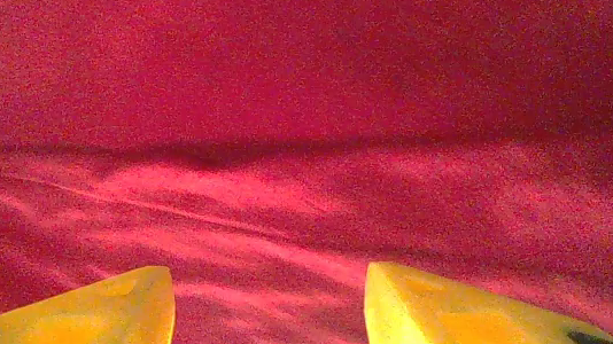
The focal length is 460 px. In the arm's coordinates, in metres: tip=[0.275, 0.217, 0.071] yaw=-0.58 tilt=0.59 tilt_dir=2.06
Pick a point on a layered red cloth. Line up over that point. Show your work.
Layered red cloth: pixel (202, 59)
Going straight down, the gripper lands at: (361, 198)
Offset right in the image: about -0.060 m
Offset up in the image: about 0.042 m
Image right, in the arm's axes = (cos(yaw), sin(yaw)) = (cos(-0.58), sin(-0.58)) = (0.836, -0.548)
Image up, in the arm's axes = (-sin(yaw), cos(yaw)) = (0.548, 0.836)
Move = offset right * image right + offset up * image up = -0.060 * (0.836, -0.548) + 0.042 * (0.548, 0.836) = (-0.027, 0.068) m
Goal = tip + move = (0.275, 0.217) + (-0.027, 0.068) = (0.248, 0.285) m
Distance to move = sqrt((-0.027)^2 + 0.068^2) = 0.073 m
Lined up to begin with (within 0.02 m)? 0.073 >= 0.02, so no
